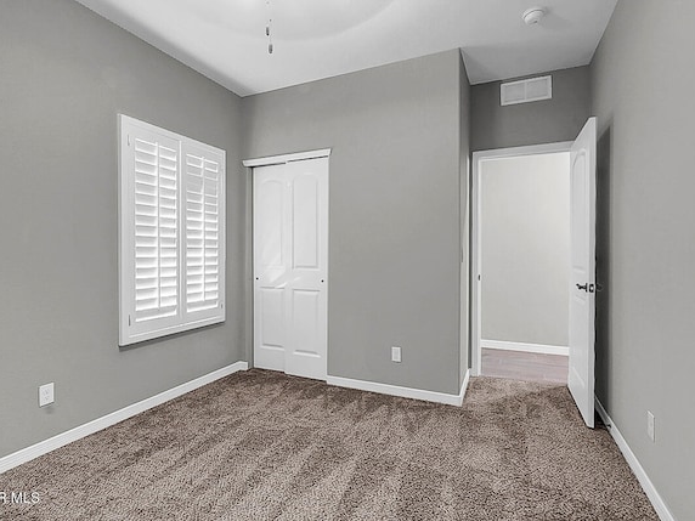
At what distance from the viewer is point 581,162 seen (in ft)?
10.0

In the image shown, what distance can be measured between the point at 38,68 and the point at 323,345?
115 inches

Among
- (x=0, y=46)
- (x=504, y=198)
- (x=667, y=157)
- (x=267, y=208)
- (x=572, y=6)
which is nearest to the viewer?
(x=667, y=157)

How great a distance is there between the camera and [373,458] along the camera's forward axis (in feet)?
7.87

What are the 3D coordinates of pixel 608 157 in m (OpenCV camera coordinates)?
(1.79, -0.71, 2.87)

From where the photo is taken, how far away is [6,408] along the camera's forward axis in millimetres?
2256

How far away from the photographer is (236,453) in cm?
244

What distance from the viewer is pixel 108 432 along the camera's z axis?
2.71 m

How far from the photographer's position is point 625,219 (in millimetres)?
2498

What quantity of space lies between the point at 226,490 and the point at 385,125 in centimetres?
287

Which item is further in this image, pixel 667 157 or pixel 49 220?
pixel 49 220

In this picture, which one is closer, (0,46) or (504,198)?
(0,46)

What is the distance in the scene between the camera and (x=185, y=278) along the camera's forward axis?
3.48 metres

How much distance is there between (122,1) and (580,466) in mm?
3898

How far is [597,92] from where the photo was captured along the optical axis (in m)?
3.28

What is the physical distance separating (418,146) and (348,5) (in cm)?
116

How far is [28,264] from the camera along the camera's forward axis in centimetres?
236

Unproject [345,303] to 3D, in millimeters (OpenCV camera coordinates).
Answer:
(-17, 379, 3711)

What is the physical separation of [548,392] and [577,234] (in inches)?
54.3

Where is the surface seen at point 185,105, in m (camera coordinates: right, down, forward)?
(-1.37, -1.31, 3.49)

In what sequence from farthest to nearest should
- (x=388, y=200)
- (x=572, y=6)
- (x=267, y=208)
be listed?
(x=267, y=208) → (x=388, y=200) → (x=572, y=6)

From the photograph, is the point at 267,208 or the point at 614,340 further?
the point at 267,208

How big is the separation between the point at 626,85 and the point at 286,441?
298 centimetres
